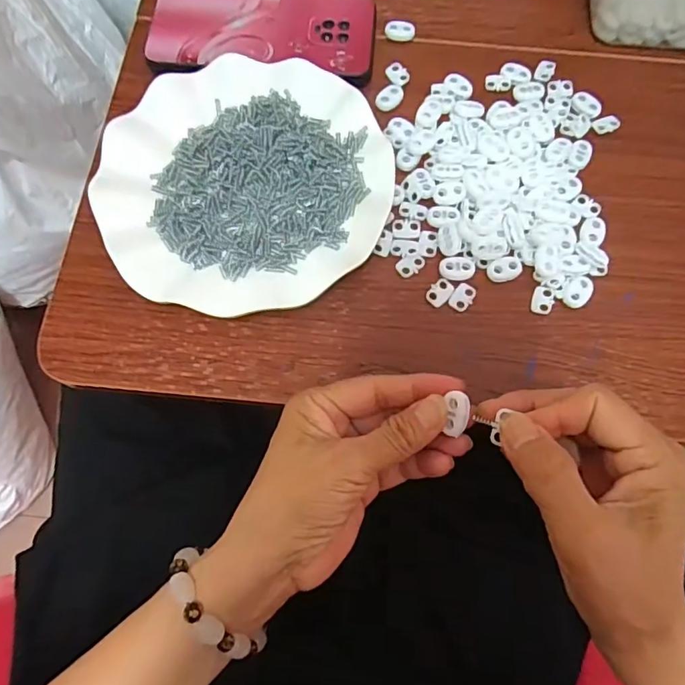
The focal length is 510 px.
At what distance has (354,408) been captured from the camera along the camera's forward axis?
0.265 meters

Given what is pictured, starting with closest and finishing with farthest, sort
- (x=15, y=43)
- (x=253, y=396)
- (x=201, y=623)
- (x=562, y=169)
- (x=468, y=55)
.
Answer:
(x=201, y=623), (x=253, y=396), (x=562, y=169), (x=468, y=55), (x=15, y=43)

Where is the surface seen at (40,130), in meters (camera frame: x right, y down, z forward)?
(-0.336, -0.237, 0.581)

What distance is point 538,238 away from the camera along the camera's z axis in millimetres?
321

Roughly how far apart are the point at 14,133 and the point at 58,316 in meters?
0.363

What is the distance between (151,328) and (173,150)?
0.123 meters

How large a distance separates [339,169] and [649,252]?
211 millimetres

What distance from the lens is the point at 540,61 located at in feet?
1.247

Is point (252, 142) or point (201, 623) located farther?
point (252, 142)

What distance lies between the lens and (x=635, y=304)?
0.321 m

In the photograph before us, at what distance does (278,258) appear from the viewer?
0.322 m

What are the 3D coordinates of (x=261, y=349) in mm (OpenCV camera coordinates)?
(-50, 5, 319)

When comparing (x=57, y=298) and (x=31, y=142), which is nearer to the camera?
(x=57, y=298)

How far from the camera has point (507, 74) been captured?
0.372 metres

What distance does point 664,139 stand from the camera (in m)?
0.357

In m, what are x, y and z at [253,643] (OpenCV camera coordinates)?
(-0.042, 0.142, 0.241)

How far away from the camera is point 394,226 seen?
338 mm

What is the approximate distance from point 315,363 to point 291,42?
24.1cm

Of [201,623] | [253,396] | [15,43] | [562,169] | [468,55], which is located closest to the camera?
[201,623]

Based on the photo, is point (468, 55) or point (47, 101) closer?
point (468, 55)

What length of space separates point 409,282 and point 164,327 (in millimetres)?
158

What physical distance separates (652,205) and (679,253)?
0.038 meters

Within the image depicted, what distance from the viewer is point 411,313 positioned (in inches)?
12.74
